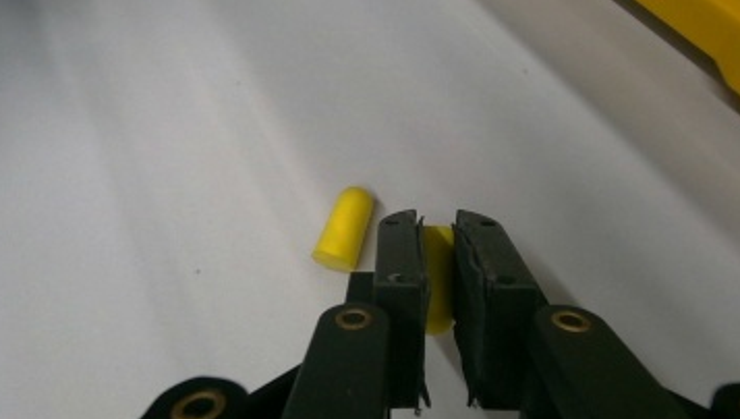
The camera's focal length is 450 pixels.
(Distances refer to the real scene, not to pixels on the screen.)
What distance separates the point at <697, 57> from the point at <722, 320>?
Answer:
88 mm.
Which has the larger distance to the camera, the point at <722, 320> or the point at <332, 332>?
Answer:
The point at <722, 320>.
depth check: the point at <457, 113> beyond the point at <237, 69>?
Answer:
No.
